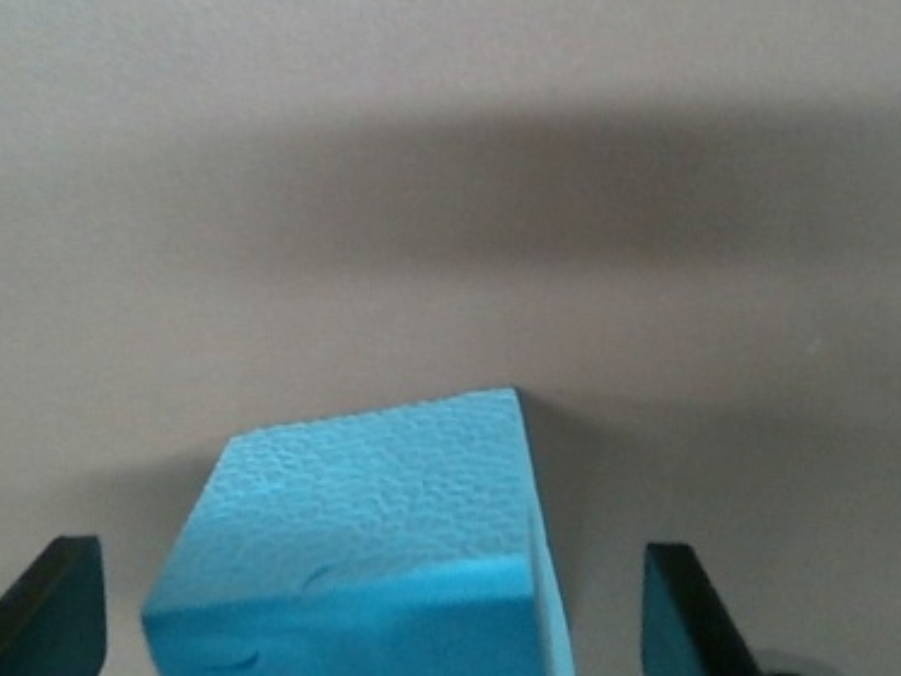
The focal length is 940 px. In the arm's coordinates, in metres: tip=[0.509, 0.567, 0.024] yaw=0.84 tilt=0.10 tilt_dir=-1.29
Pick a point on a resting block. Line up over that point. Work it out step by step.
Resting block: pixel (353, 619)
Spot straight below the gripper: (381, 565)
Offset right in the image ~ -0.001 m
Offset up in the image ~ 0.006 m (as if seen from straight overhead; perspective puts the point's pixel below the landing spot)
Image right, in the arm's axes = (cos(yaw), sin(yaw)) = (cos(0.84), sin(0.84)) = (0.667, 0.745)
Image up, in the arm's axes = (-sin(yaw), cos(yaw)) = (-0.745, 0.667)
Move = offset right * image right + offset up * image up = -0.001 * (0.667, 0.745) + 0.006 * (-0.745, 0.667) = (-0.005, 0.003) m
Target = tip + move = (0.509, 0.567) + (-0.005, 0.003) = (0.504, 0.570) m
Length of the move = sqrt((-0.005)**2 + 0.003**2) = 0.006 m
Already lined up (within 0.02 m)? 0.006 < 0.02, so yes
